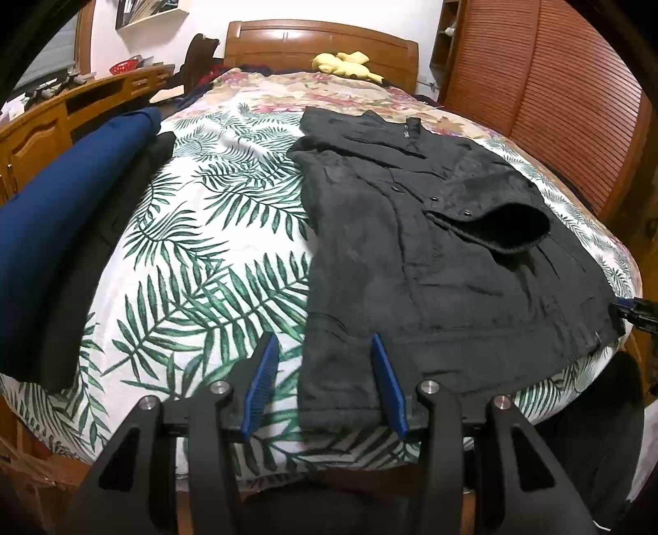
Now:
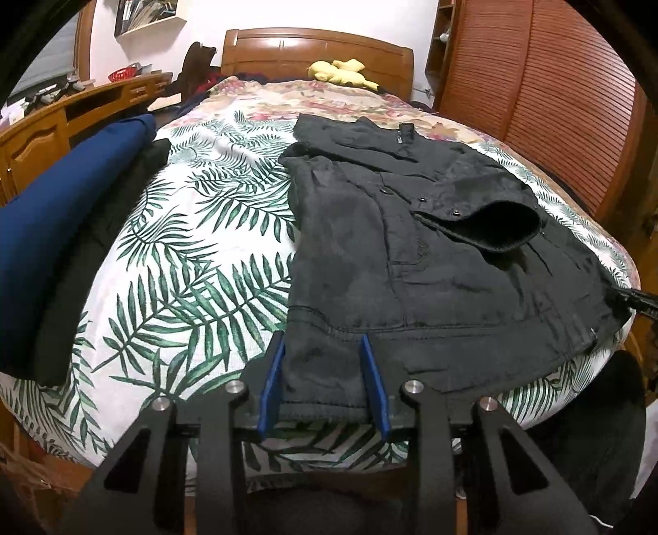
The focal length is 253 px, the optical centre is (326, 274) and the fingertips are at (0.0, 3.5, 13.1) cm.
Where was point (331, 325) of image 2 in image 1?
[348, 332]
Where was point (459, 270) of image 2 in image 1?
[471, 272]
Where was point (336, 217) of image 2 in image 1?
[350, 217]
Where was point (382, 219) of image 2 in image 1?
[396, 219]
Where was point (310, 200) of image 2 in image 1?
[325, 200]
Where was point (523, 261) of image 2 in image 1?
[531, 262]
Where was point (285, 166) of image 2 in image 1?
[295, 161]
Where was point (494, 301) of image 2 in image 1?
[504, 304]
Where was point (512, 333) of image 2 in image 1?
[520, 336]
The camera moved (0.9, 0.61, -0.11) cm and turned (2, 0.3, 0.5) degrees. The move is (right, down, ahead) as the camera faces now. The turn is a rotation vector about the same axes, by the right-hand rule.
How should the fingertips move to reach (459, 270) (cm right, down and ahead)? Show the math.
Match in image 1: (471, 272)
Lens distortion: too large to triangulate
Estimated depth ≈ 16.4 cm
Right of the camera ≈ 9.5 cm
Down from the camera ≈ -0.3 cm
From the fingertips = (right, down, depth) - fingertips = (9.5, -0.3, 16.4) - (0.0, 3.5, 13.1) = (9.5, -3.8, 3.3) cm
If I closed now, would that point be between the fingertips? no
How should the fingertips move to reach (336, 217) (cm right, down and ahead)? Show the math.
Match in image 1: (350, 217)
Lens distortion: small
With the camera's turn undone = (350, 217) rotated by (-2, -0.3, -0.5) degrees = (348, 226)
Parallax in x = 348 - 336 = 12 px
Pixels from centre = 348 - 326 = 22 px
Depth = (focal length × move right - pixels from centre × move ahead) / parallax = (253 × 0.9 - 22 × (-0.11)) / 12 = (227.7 - (-2.42)) / 12 = 230.12 / 12 = 19.2 cm
Right of the camera = (x - centre x) × depth / focal length = (336 - 326) × 19.2 / 253 = 0.8 cm
Down from the camera = (y - centre y) × depth / focal length = (217 - 274) × 19.2 / 253 = -4.3 cm
From the fingertips = (right, down, depth) - fingertips = (0.8, -4.3, 19.2) - (0.0, 3.5, 13.1) = (0.8, -7.8, 6.1) cm
If I closed now, would that point be between the fingertips? no
